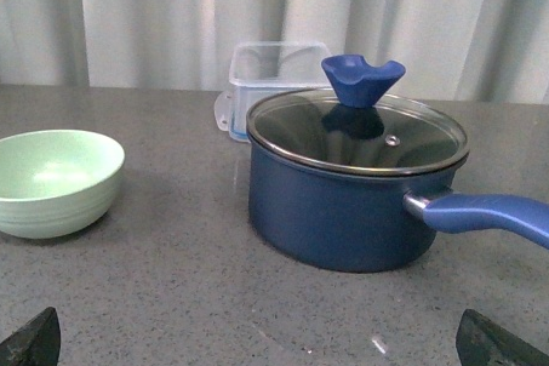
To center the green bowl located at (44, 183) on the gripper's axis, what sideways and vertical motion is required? Left 16.7cm, then down 13.6cm.
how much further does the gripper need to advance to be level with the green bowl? Roughly 33.5cm.
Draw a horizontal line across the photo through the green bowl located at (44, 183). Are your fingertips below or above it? Below.
